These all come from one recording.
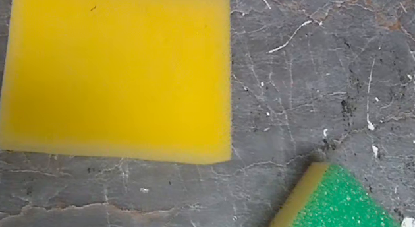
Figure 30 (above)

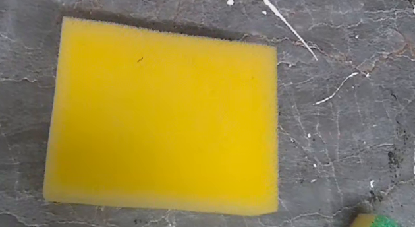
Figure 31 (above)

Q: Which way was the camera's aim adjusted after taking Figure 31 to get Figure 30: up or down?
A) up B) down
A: B
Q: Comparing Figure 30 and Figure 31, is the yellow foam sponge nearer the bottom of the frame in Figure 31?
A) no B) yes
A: B
